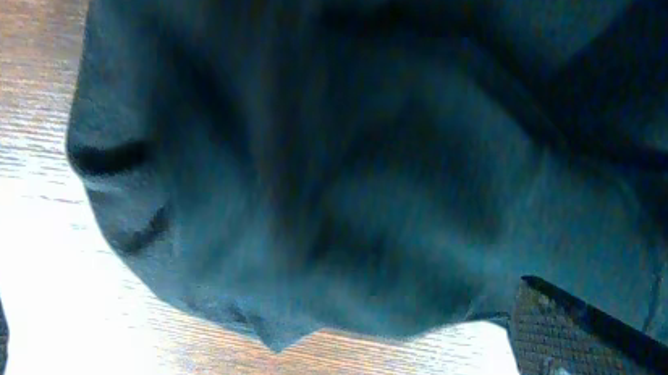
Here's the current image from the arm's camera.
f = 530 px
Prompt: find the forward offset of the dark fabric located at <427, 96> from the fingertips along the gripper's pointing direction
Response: 7.4 centimetres

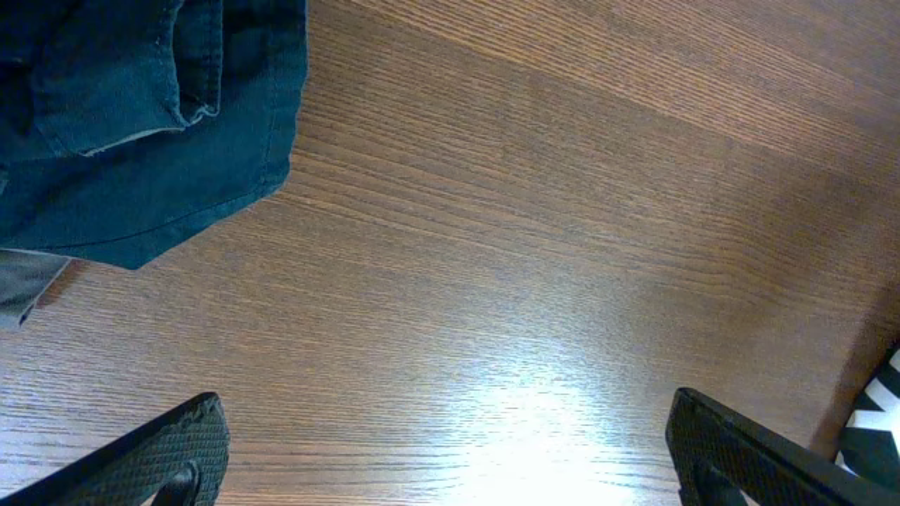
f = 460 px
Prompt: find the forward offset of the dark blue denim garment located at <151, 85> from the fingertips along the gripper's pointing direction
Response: 5.3 centimetres

